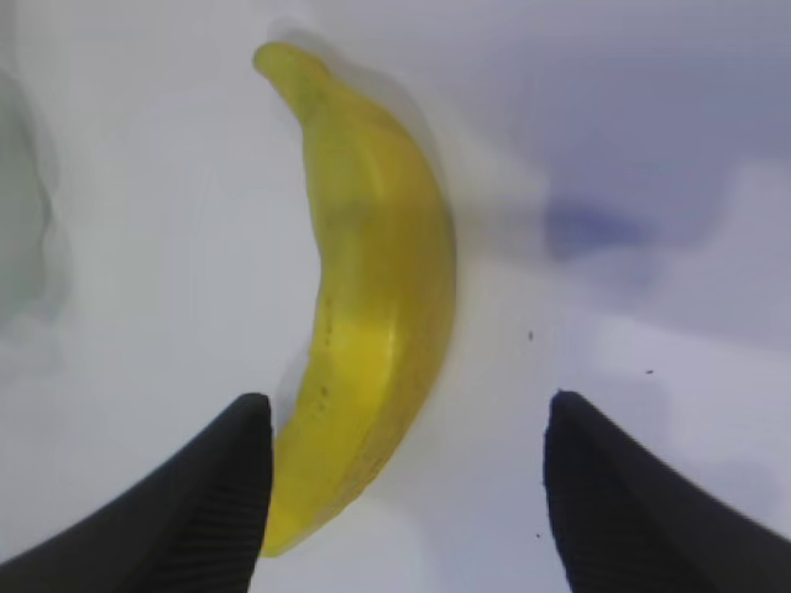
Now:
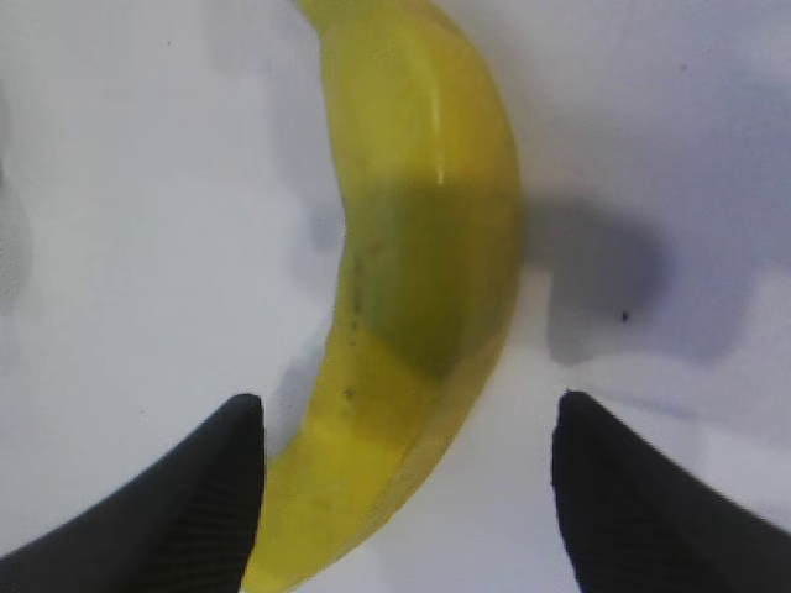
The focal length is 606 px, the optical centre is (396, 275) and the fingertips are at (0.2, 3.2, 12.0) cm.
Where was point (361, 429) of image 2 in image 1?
[334, 419]
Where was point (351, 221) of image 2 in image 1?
[324, 266]
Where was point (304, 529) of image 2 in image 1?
[295, 496]
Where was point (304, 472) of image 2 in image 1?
[294, 452]
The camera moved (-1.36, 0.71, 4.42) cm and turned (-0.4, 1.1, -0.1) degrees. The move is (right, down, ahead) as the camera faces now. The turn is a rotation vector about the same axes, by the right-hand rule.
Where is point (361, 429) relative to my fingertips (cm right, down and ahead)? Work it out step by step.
Same point in image 1: (334, 419)
Lens distortion: small
Without the rotation = (334, 419) rotated by (0.4, -1.1, 0.1) degrees = (322, 415)
Shift in x = 322 - 361 = -39 px
Pixels from centre = 322 - 396 = -74 px
Depth = (focal length * move right - pixels from centre * move ahead) / shift = (606 * (-1.36) - (-74) * 4.42) / (-39) = (-824.16 - (-327.08)) / (-39) = -497.08 / (-39) = 12.7 cm
Right of the camera = (x - centre x) * depth / focal length = (361 - 396) * 12.7 / 606 = -0.7 cm
Down from the camera = (y - centre y) * depth / focal length = (429 - 275) * 12.7 / 606 = 3.2 cm
Offset = (right, down, depth) - fingertips = (-0.7, 3.2, 12.7) - (0.2, 3.2, 12.0) = (-0.9, 0.0, 0.7) cm
Would closing now pinch that exact spot? maybe
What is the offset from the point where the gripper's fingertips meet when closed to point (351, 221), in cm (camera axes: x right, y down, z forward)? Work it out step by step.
Same point in image 1: (324, 266)
Lens distortion: small
Without the rotation = (324, 266) rotated by (0.4, -1.1, 0.1) degrees = (312, 262)
Shift in y = 262 - 221 = 41 px
Pixels from centre = 262 - 275 = -13 px
Depth = (focal length * move down - pixels from centre * move ahead) / shift = (606 * 0.71 - (-13) * 4.42) / 41 = (430.26 - (-57.46)) / 41 = 487.72 / 41 = 11.9 cm
Right of the camera = (x - centre x) * depth / focal length = (351 - 396) * 11.9 / 606 = -0.9 cm
Down from the camera = (y - centre y) * depth / focal length = (221 - 275) * 11.9 / 606 = -1.1 cm
Offset = (right, down, depth) - fingertips = (-0.9, -1.1, 11.9) - (0.2, 3.2, 12.0) = (-1.1, -4.3, -0.1) cm
Would closing now pinch that exact spot? no
